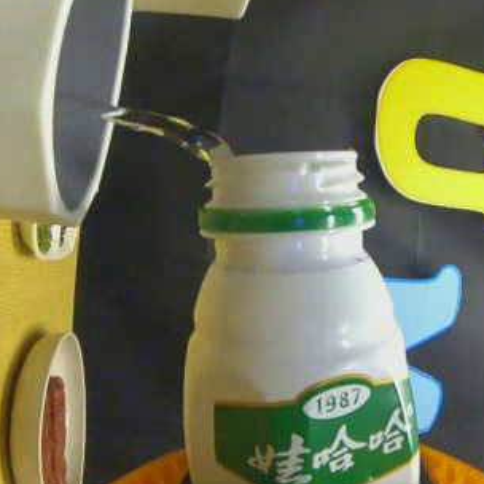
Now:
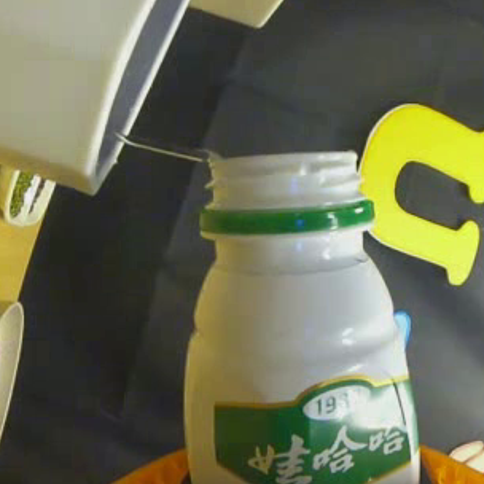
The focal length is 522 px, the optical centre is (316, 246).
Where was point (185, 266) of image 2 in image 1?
hidden
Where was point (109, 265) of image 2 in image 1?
[154, 274]
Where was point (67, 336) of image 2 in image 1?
[131, 350]
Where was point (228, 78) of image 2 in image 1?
[225, 72]
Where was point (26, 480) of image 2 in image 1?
out of view
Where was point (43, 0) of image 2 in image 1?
out of view
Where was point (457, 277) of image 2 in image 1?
out of view
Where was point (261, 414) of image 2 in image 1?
moved
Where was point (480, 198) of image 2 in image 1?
out of view
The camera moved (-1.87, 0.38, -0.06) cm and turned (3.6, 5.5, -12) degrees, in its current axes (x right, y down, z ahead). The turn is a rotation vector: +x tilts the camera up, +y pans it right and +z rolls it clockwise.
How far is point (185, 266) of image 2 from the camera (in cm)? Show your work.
Same point in image 1: hidden, so can't triangulate
Estimated depth ≈ 83.4 cm
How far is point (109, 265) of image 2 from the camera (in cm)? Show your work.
Same point in image 1: (154, 274)
Lens distortion: too large to triangulate
Estimated depth ≈ 77.9 cm
